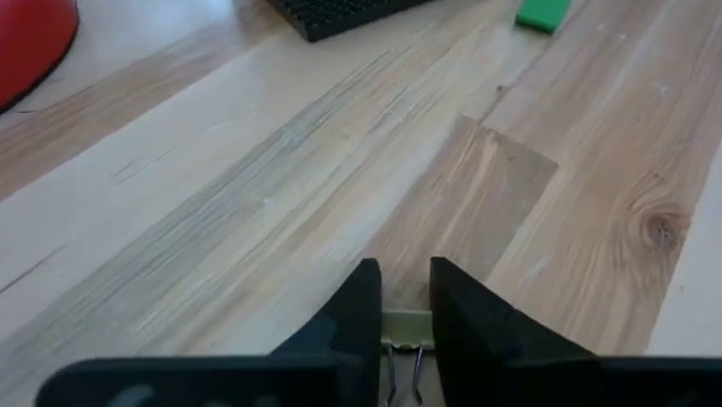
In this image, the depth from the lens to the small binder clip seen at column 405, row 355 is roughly 9.4 cm.
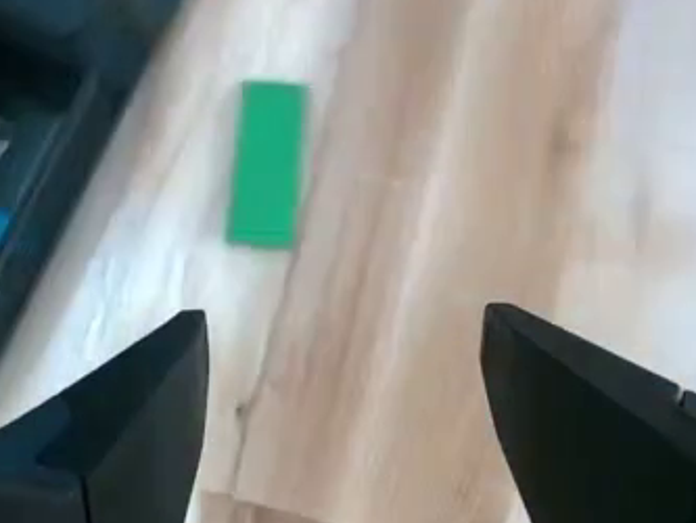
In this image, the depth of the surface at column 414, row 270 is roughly 19.9 cm.
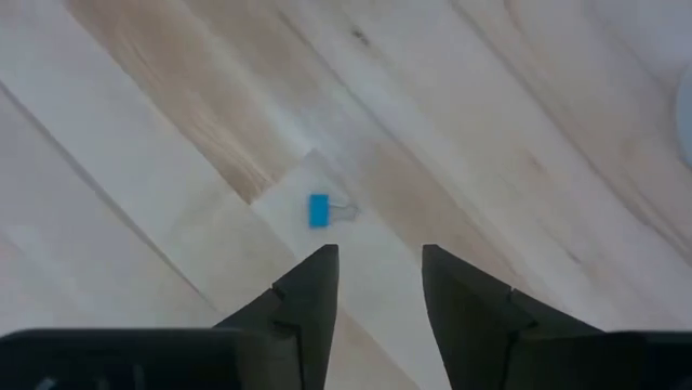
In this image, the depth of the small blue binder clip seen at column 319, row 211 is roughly 17.4 cm.
